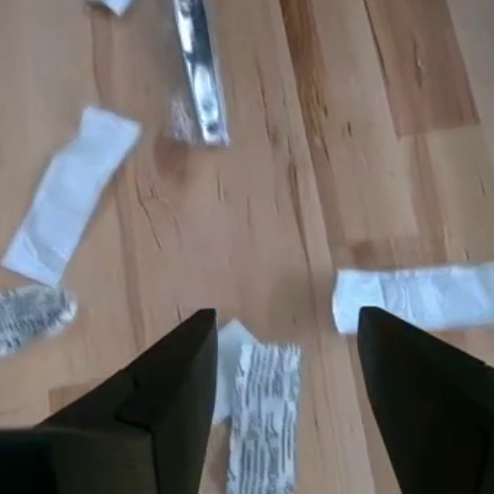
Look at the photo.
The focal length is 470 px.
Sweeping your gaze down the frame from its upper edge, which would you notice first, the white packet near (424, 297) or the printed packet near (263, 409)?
the white packet
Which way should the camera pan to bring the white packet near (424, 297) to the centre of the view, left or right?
right
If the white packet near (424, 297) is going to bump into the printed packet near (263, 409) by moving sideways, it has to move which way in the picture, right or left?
left
